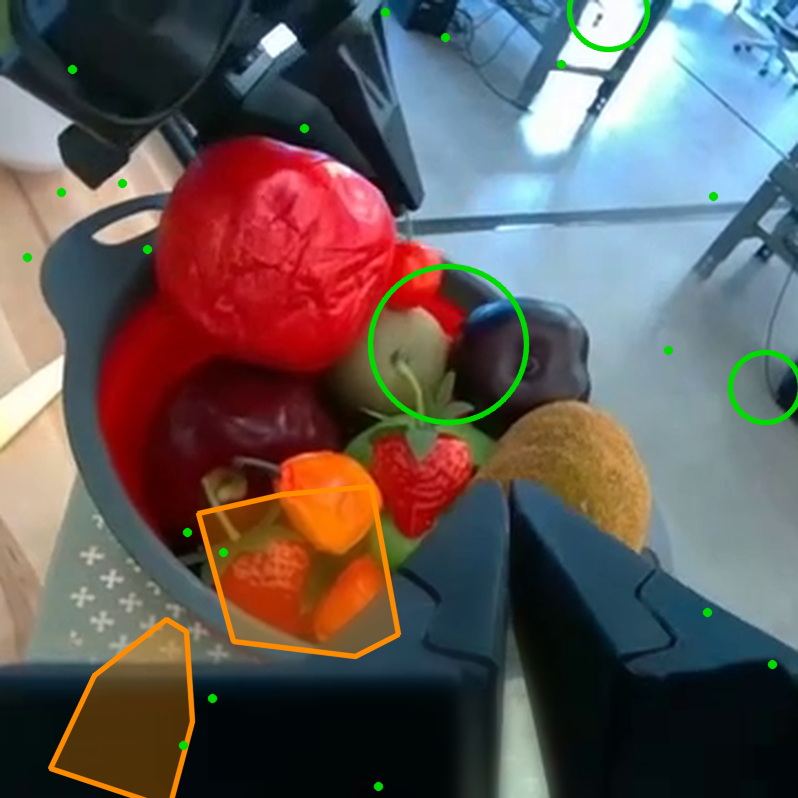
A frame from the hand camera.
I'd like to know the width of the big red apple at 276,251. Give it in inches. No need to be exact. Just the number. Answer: 3
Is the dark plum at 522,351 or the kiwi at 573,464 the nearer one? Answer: kiwi
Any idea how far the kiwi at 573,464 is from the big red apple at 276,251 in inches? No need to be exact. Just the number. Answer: 4
